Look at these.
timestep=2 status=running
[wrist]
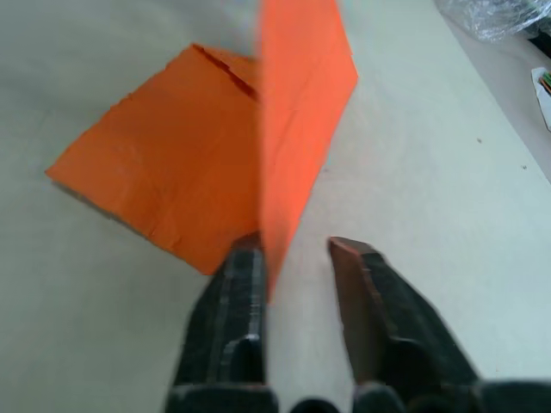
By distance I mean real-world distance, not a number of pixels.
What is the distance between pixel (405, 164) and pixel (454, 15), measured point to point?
~23 cm.

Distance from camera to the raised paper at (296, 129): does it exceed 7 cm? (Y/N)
Y.

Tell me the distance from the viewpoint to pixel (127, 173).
~10 cm.

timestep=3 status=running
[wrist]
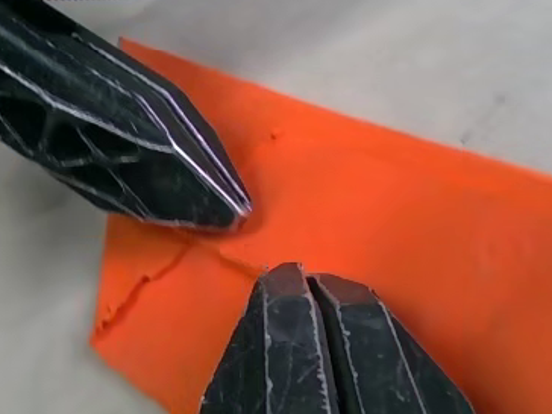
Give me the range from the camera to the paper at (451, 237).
~10 cm.

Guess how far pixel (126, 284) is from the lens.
~13 cm.

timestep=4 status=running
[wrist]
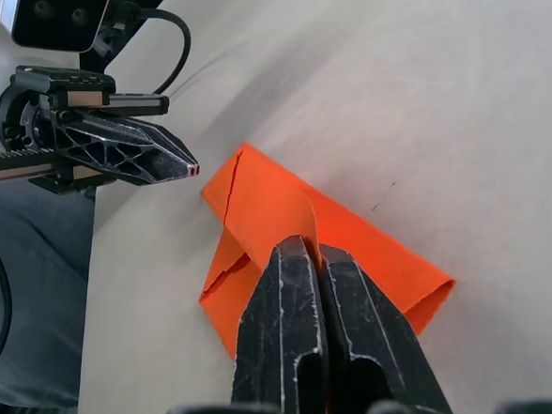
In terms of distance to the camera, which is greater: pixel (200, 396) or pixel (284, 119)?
Pixel (284, 119).

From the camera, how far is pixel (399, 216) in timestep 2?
~15 cm.

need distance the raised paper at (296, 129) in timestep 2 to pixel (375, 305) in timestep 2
~8 cm.

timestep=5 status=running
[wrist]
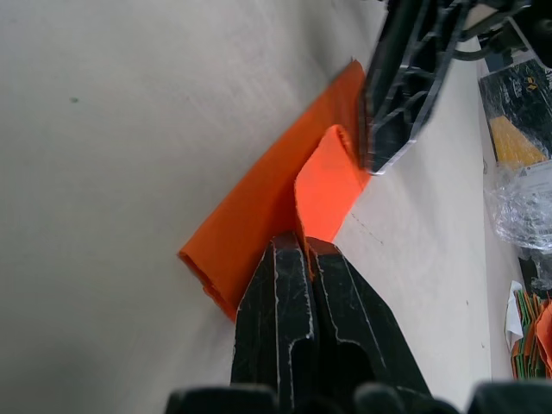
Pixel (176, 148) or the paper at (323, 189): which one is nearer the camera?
Pixel (176, 148).

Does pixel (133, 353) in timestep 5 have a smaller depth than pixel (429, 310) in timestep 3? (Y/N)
Y.

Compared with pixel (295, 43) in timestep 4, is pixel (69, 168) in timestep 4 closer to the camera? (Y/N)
Y.

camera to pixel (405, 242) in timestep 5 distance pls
~18 cm.

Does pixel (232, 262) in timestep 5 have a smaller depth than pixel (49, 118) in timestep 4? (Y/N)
Y.

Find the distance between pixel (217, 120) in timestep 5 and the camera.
~10 cm.

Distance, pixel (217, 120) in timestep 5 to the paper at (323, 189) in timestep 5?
~5 cm.

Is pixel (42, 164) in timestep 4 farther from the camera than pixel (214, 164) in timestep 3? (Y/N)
Y.

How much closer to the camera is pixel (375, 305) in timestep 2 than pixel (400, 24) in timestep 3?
8 cm.

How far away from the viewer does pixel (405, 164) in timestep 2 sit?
~17 cm.

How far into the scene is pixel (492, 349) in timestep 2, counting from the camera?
~13 cm.

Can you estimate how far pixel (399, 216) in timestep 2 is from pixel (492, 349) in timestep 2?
~6 cm.

